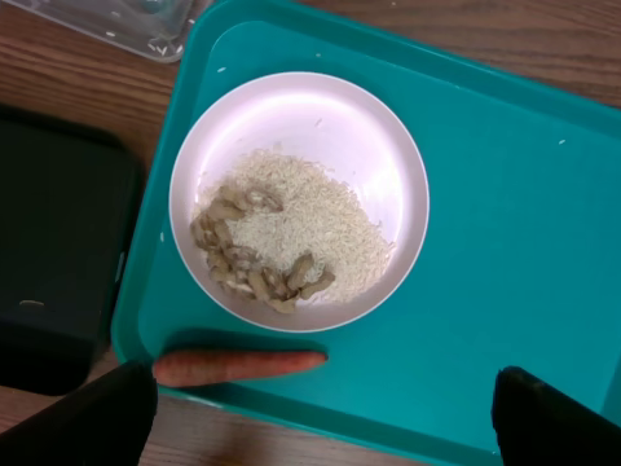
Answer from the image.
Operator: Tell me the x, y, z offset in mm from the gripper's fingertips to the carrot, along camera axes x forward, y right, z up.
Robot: 204, -96, -62
